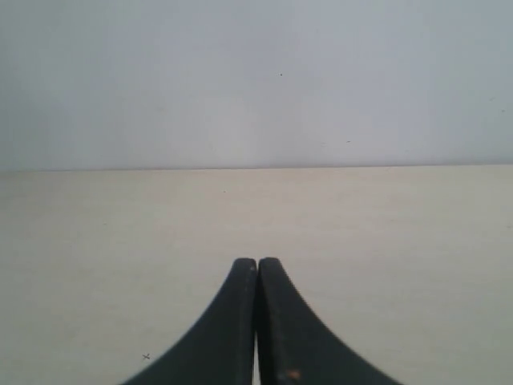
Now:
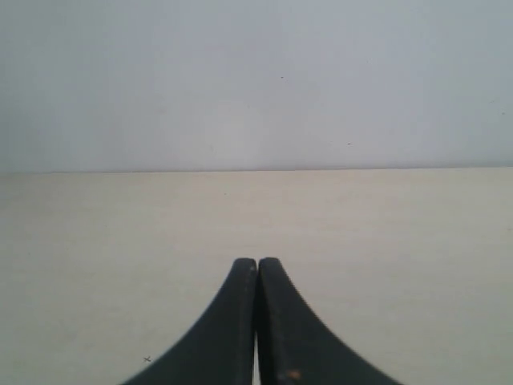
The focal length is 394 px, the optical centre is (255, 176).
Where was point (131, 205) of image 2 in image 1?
[130, 204]
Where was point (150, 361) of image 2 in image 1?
[149, 359]
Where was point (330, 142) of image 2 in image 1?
[329, 140]
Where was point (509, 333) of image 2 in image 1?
[508, 331]
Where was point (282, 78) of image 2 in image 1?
[281, 76]
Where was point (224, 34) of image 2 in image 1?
[222, 32]
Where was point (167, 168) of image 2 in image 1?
[166, 166]
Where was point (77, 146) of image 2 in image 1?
[75, 144]
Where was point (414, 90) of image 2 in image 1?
[414, 88]
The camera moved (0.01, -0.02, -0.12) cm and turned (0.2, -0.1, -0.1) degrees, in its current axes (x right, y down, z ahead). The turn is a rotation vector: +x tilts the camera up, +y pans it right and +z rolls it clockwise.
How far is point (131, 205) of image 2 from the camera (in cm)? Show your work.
Match in image 1: (130, 204)
Lens distortion: small
Without the rotation = (130, 204) rotated by (-0.2, 0.1, 0.1) degrees = (131, 205)
Shift in x = 131 − 131 = 0 px, too small to triangulate
Depth by eye ≈ 69.4 cm
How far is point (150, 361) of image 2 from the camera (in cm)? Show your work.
Match in image 1: (149, 359)
Lens distortion: small
Without the rotation = (149, 359) rotated by (-0.2, 0.1, 0.1) degrees = (149, 360)
Shift in x = 149 − 150 = -1 px, too small to triangulate
Depth by eye ≈ 41.6 cm
